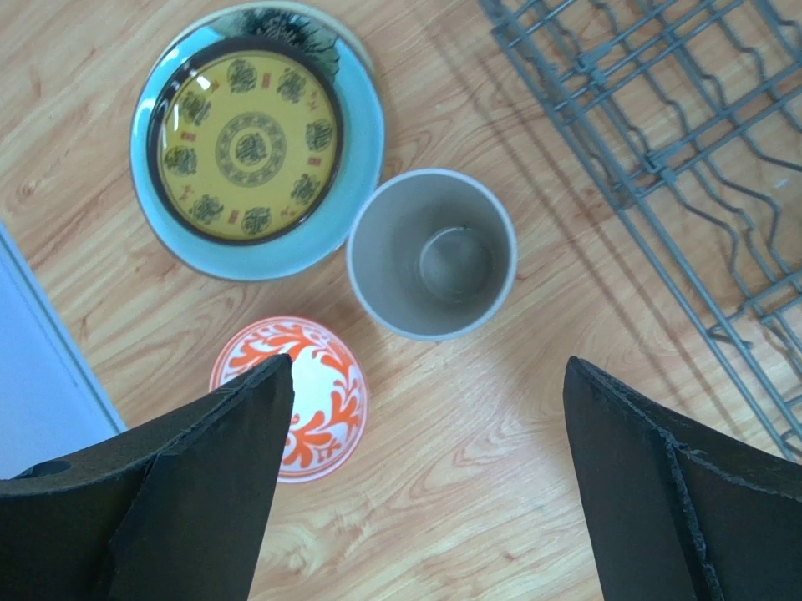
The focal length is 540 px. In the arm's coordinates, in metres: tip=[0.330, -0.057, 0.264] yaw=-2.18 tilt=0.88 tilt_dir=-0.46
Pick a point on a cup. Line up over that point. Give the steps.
Cup: at (432, 234)
Going straight down, the gripper lands at: (494, 330)
Error right in the image ≈ -0.046 m
Error up in the image ≈ 0.070 m
Image right, in the arm's axes = (cos(yaw), sin(yaw)) = (cos(-2.18), sin(-2.18)) = (-0.572, -0.820)
Image up, in the arm's axes = (-sin(yaw), cos(yaw)) = (0.820, -0.572)
Move = error right × image right + error up × image up = -0.046 × (-0.572, -0.820) + 0.070 × (0.820, -0.572) = (0.084, -0.002) m
New position = tip + move = (0.330, -0.057) + (0.084, -0.002) = (0.414, -0.059) m
Length of the move = √(0.084² + (-0.002)²) = 0.084 m
Lined up before moving (within 0.02 m)? 0.084 ≥ 0.02, so no
